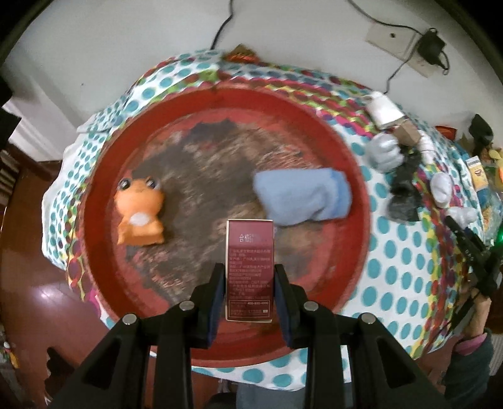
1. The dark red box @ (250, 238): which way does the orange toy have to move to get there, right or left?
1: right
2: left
1
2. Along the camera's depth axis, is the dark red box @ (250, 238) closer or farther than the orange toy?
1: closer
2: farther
1
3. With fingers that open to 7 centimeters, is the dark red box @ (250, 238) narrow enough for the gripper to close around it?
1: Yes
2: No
1
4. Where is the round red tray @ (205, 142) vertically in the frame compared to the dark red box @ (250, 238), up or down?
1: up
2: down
1
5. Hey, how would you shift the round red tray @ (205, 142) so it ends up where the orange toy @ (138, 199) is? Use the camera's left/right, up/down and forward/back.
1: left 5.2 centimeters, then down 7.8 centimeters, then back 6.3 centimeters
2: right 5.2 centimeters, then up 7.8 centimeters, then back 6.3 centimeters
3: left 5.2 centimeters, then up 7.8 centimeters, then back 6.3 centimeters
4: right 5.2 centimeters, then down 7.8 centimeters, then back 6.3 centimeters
1
